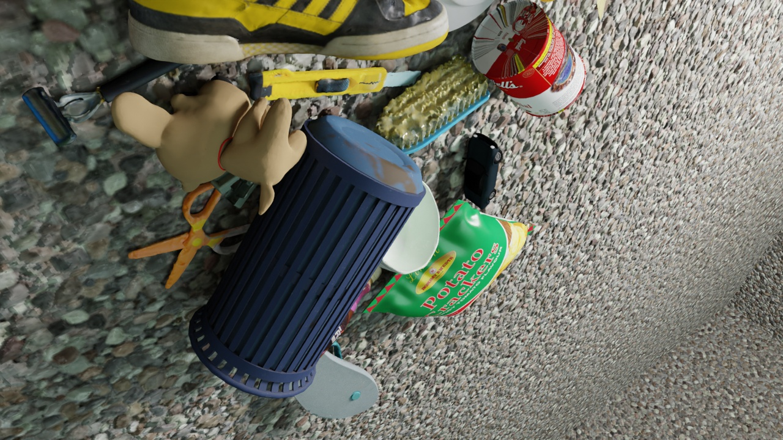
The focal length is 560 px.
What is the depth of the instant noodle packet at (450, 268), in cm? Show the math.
Edges: (365, 311), (531, 227)
Real size across the view ≈ 26.5 cm
Apparent size = √((531 - 365)² + (311 - 227)²) = 186 px
Distance from the camera = focal length · real size / apparent size = 560 · 26.5 / 186 = 79.8 cm
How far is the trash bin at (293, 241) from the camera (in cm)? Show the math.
Edges: (376, 134), (232, 385)
Real size across the view ≈ 28.1 cm
Apparent size = √((376 - 232)² + (385 - 134)²) = 289 px
Distance from the camera = focal length · real size / apparent size = 560 · 28.1 / 289 = 54.4 cm
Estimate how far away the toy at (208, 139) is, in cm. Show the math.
Edges: (111, 103), (298, 161)
Real size across the view ≈ 15.4 cm
Apparent size = √((298 - 111)² + (161 - 103)²) = 196 px
Distance from the camera = focal length · real size / apparent size = 560 · 15.4 / 196 = 44.0 cm
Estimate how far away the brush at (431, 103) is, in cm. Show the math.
Edges: (385, 138), (476, 72)
Real size across the view ≈ 12.1 cm
Apparent size = √((476 - 385)² + (138 - 72)²) = 112 px
Distance from the camera = focal length · real size / apparent size = 560 · 12.1 / 112 = 60.5 cm
